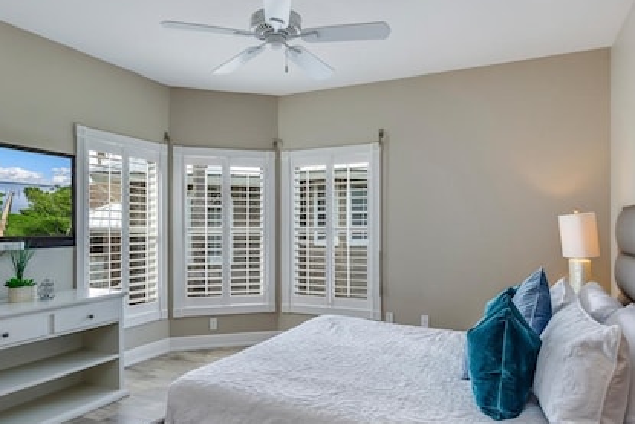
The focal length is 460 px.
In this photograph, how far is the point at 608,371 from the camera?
1628mm

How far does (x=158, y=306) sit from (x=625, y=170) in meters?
4.30

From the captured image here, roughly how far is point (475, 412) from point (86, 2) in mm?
3392

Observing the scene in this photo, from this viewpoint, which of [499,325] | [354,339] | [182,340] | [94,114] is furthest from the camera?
[182,340]

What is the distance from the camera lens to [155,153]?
474cm

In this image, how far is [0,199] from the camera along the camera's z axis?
3077 mm

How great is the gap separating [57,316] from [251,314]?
2.46 m

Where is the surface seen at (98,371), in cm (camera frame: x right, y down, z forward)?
(-185, 135, 366)

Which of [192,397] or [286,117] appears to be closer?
[192,397]

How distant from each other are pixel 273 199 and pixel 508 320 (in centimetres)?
364

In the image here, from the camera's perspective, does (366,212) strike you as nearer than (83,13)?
No

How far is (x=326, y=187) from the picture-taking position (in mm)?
5111

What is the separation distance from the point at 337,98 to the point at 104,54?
240cm

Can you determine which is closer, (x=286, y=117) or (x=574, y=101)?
(x=574, y=101)

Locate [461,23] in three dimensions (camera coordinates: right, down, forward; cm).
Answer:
(106, -140, 359)

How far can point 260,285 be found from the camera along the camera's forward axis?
5.25 m

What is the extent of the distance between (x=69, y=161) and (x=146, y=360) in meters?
2.16

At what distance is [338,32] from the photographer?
9.20 feet

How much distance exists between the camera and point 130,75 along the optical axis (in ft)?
14.8

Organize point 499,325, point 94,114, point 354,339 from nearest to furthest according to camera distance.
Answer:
point 499,325
point 354,339
point 94,114

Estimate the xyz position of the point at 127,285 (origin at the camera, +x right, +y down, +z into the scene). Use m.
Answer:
(-1.88, 0.73, 4.34)

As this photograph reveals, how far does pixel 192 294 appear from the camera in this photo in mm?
4962

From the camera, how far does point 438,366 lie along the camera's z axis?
8.34 ft
